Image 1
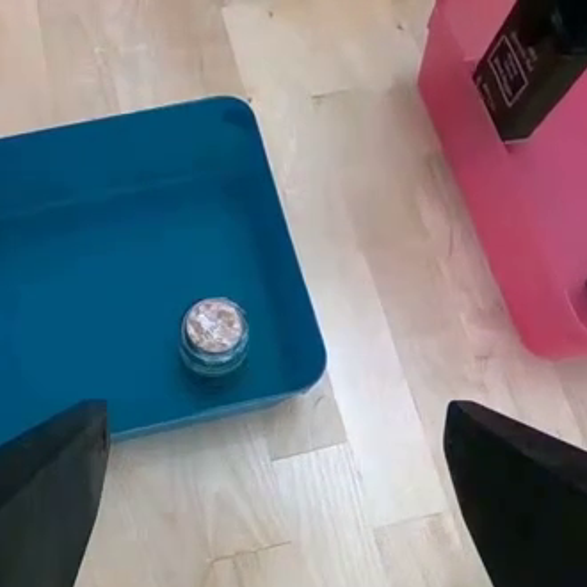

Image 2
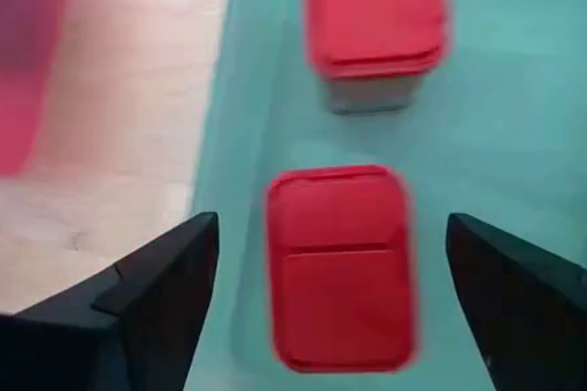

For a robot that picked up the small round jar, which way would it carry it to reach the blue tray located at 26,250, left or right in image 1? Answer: left
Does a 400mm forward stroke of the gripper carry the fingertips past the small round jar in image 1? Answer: Yes
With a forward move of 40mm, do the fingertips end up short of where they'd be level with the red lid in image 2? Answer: No
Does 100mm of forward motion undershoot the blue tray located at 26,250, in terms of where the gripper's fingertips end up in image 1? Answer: Yes
